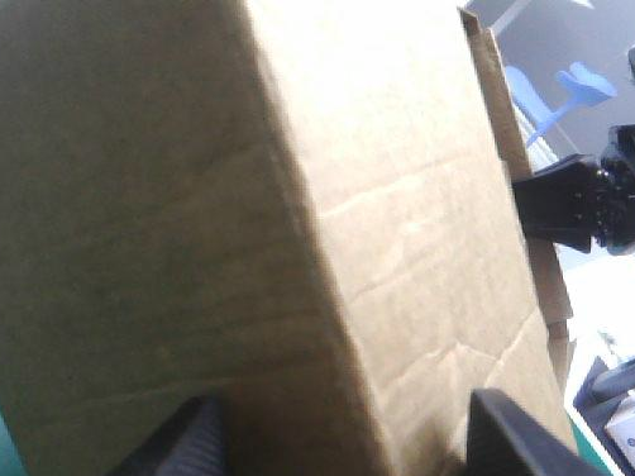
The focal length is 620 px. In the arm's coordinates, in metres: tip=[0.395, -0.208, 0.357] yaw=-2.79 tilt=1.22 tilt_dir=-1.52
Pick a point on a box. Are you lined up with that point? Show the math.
Box: at (320, 253)
Going straight down, the gripper lands at: (347, 436)
Gap right in the image ≈ -0.027 m
Gap up in the image ≈ 0.011 m
Image right, in the arm's axes = (cos(yaw), sin(yaw)) = (cos(-2.79), sin(-2.79)) = (-0.939, -0.344)
Image up, in the arm's axes = (-sin(yaw), cos(yaw)) = (0.344, -0.939)
Move = gap right · image right + gap up · image up = -0.027 · (-0.939, -0.344) + 0.011 · (0.344, -0.939) = (0.029, -0.001) m
Goal = tip + move = (0.395, -0.208) + (0.029, -0.001) = (0.424, -0.209) m
Distance to move = √(0.029² + (-0.001)²) = 0.029 m
Lined up (within 0.02 m)? 0.029 ≥ 0.02, so no
